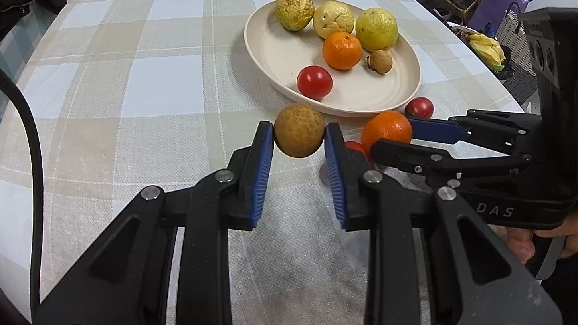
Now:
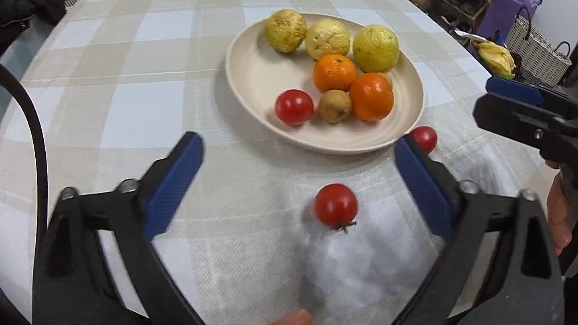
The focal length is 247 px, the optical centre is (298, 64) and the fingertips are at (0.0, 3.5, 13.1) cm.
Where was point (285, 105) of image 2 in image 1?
[306, 79]
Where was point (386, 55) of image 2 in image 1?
[386, 35]
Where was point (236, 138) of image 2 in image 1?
[254, 104]
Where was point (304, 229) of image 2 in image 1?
[323, 184]
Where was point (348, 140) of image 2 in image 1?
[360, 107]
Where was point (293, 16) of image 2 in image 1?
out of view
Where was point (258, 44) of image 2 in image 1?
[269, 23]
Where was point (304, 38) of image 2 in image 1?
[312, 17]
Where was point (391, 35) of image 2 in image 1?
[391, 17]
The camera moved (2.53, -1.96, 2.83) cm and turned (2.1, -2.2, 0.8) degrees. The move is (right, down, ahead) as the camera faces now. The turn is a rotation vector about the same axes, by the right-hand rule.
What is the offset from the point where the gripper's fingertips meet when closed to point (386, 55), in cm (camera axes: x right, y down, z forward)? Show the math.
In image 1: (386, 35)
Lens distortion: too large to triangulate
Depth: about 29.5 cm
Right of the camera: about 10.9 cm
Down from the camera: about -1.1 cm
Offset = (right, down, depth) - fingertips = (10.9, -1.1, 29.5) - (0.0, 3.5, 13.1) = (10.9, -4.6, 16.4) cm
Would closing now pinch that exact spot? no
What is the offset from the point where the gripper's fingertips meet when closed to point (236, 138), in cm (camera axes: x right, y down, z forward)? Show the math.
In image 1: (254, 104)
Lens distortion: too large to triangulate
Depth: about 22.9 cm
Right of the camera: about -6.1 cm
Down from the camera: about 7.2 cm
Offset = (right, down, depth) - fingertips = (-6.1, 7.2, 22.9) - (0.0, 3.5, 13.1) = (-6.1, 3.7, 9.8) cm
Would closing now pinch that exact spot? no
